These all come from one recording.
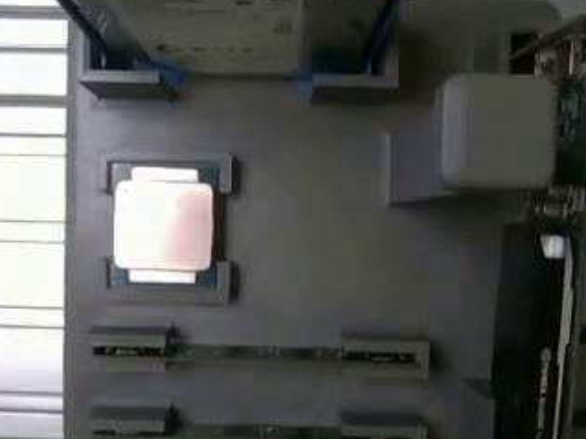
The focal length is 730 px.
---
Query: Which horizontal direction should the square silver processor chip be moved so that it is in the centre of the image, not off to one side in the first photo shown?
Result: right
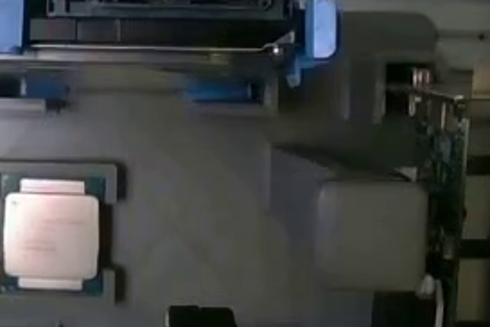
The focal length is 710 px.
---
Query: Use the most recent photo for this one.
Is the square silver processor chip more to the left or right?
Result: left
